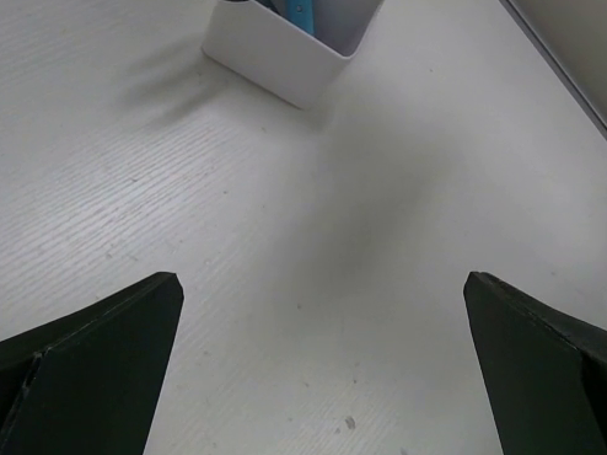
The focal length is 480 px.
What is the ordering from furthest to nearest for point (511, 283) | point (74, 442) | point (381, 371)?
point (511, 283) → point (381, 371) → point (74, 442)

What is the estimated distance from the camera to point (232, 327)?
302 millimetres

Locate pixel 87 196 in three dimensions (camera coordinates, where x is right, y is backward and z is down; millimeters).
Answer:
(-126, -292, -18)

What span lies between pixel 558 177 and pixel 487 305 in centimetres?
42.9

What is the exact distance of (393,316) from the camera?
35.3 centimetres

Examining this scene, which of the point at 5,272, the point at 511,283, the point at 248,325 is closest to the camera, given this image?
the point at 5,272

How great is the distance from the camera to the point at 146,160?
1.026ft

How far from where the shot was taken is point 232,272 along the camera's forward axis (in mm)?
313

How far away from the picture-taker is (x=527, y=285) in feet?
1.38

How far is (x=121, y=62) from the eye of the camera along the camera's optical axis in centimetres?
32.6

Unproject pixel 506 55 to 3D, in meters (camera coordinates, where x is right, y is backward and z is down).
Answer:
(0.225, -0.515, -0.190)

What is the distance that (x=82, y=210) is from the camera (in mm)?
288

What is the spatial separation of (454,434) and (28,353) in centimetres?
32.7

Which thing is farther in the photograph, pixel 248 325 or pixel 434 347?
pixel 434 347

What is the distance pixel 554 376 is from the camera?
0.285 feet

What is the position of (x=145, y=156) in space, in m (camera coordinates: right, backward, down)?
(-0.100, -0.313, -0.045)

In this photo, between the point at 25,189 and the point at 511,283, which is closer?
the point at 25,189

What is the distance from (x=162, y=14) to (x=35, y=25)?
0.08 m

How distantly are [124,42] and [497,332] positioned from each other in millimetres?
310

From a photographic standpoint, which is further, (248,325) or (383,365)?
(383,365)

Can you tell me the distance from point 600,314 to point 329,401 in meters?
0.31

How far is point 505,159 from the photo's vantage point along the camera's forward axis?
46.1 cm

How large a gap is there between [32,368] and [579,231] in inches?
20.30
